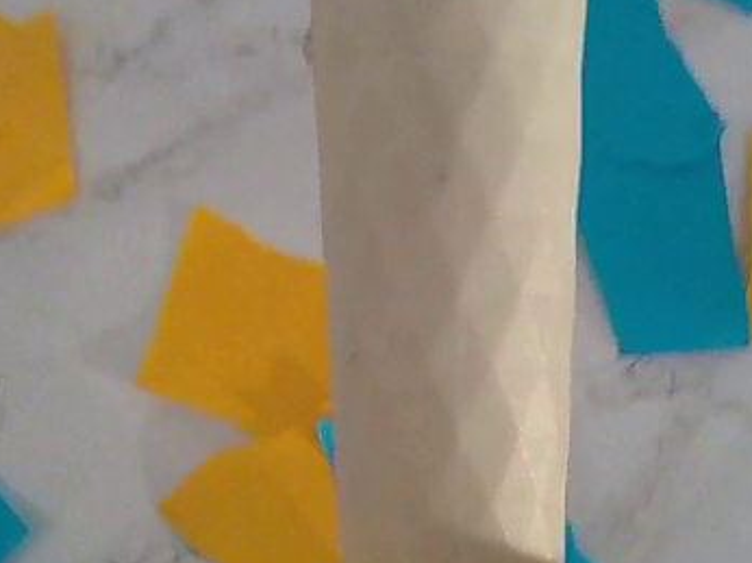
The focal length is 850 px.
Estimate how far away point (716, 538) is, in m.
0.19
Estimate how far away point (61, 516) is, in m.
0.18
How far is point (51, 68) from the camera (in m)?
0.19
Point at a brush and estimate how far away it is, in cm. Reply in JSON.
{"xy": [450, 166], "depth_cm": 6.1}
